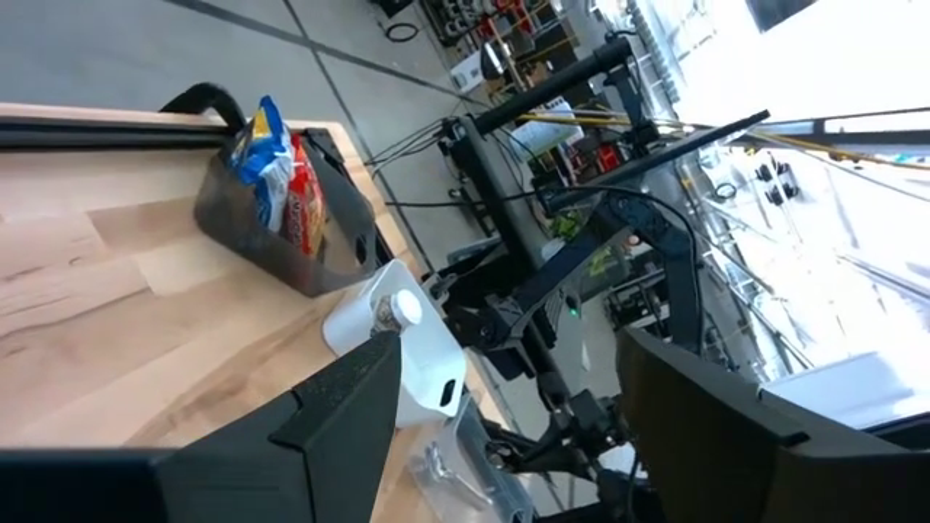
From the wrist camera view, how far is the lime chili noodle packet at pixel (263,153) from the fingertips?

43.0 centimetres

